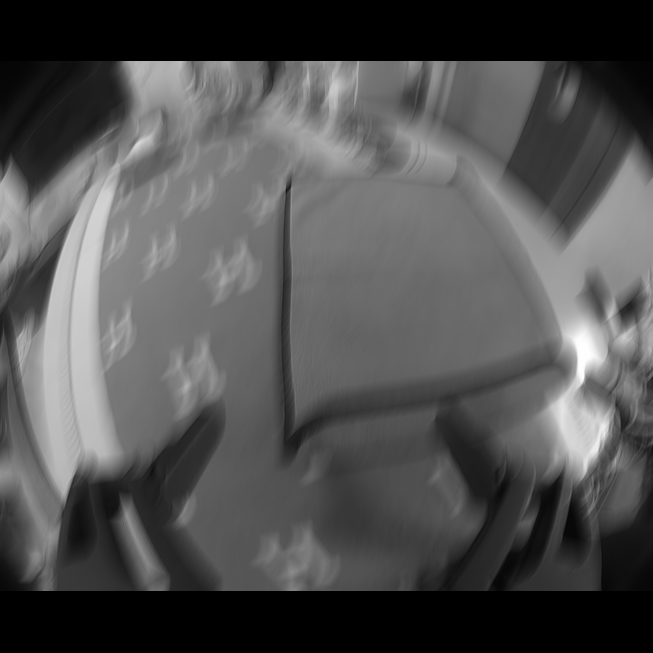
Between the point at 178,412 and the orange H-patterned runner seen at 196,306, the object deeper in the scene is the orange H-patterned runner seen at 196,306.
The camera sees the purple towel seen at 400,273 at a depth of 8.8in.
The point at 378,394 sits 7.1in from the camera.
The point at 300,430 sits 6.1in from the camera.
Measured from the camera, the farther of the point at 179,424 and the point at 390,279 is the point at 390,279.
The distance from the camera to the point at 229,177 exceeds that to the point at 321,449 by 5.8in.
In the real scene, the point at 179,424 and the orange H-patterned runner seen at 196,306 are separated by 4.4in, point to point.
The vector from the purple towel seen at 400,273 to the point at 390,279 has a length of 0.6in.
